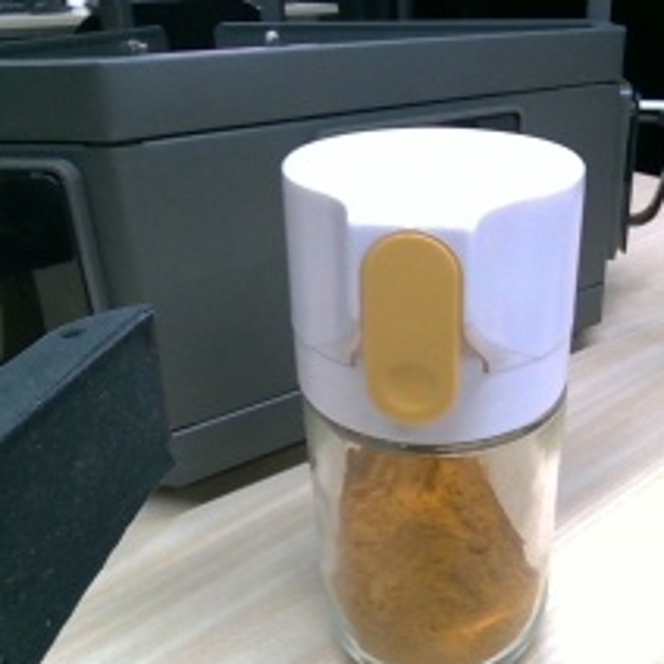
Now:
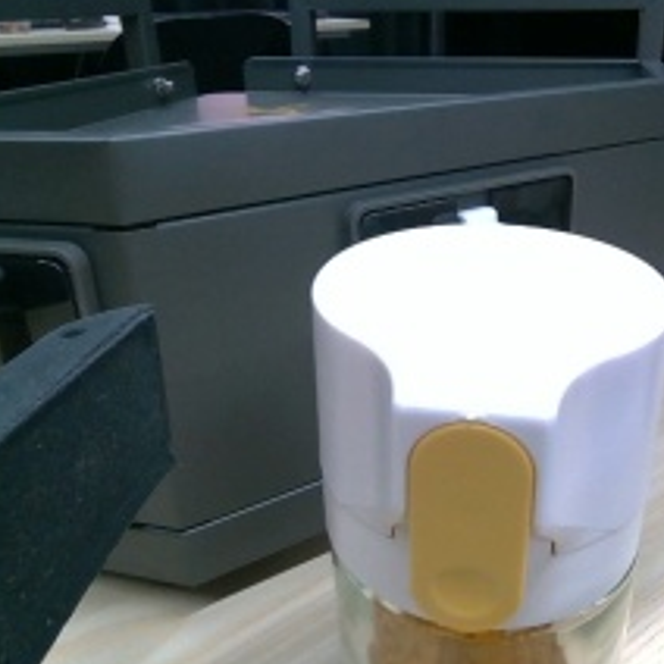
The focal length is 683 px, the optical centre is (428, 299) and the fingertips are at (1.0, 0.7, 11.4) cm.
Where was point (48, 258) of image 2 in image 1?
[43, 172]
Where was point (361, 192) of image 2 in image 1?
[330, 120]
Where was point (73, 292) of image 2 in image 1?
[67, 203]
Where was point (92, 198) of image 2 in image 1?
[83, 117]
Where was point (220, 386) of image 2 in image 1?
[204, 296]
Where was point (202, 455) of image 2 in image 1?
[190, 361]
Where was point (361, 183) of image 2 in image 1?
[330, 112]
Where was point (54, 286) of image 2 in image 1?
[49, 201]
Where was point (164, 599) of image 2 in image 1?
[154, 504]
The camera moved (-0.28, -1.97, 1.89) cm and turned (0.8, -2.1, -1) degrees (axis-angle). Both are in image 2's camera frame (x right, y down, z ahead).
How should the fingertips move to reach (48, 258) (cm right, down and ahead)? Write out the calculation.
In image 1: (43, 172)
Lens distortion: small
Without the rotation = (43, 172) rotated by (-0.8, 2.1, 1) degrees = (78, 178)
Disparity in y = 178 - 258 = -80 px
Pixels from centre = 178 - 299 = -121 px
Depth = (focal length * move down - pixels from centre * move ahead) / disparity = (683 * (-1.97) - (-121) * 1.89) / (-80) = (-1345.51 - (-228.69)) / (-80) = -1116.82 / (-80) = 14.0 cm
Right of the camera = (x - centre x) * depth / focal length = (48 - 428) * 14.0 / 683 = -7.8 cm
Down from the camera = (y - centre y) * depth / focal length = (258 - 299) * 14.0 / 683 = -0.8 cm
From the fingertips = (right, down, depth) - fingertips = (-7.8, -0.8, 14.0) - (1.0, 0.7, 11.4) = (-8.8, -1.5, 2.6) cm
Between the fingers? no
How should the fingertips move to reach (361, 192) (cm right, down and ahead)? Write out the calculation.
In image 1: (330, 120)
Lens distortion: small
Without the rotation = (330, 120) rotated by (-0.8, 2.1, 1) degrees = (359, 129)
Disparity in y = 129 - 192 = -63 px
Pixels from centre = 129 - 299 = -170 px
Depth = (focal length * move down - pixels from centre * move ahead) / disparity = (683 * (-1.97) - (-170) * 1.89) / (-63) = (-1345.51 - (-321.3)) / (-63) = -1024.21 / (-63) = 16.3 cm
Right of the camera = (x - centre x) * depth / focal length = (361 - 428) * 16.3 / 683 = -1.6 cm
Down from the camera = (y - centre y) * depth / focal length = (192 - 299) * 16.3 / 683 = -2.6 cm
From the fingertips = (right, down, depth) - fingertips = (-1.6, -2.6, 16.3) - (1.0, 0.7, 11.4) = (-2.6, -3.3, 4.9) cm
Between the fingers? no
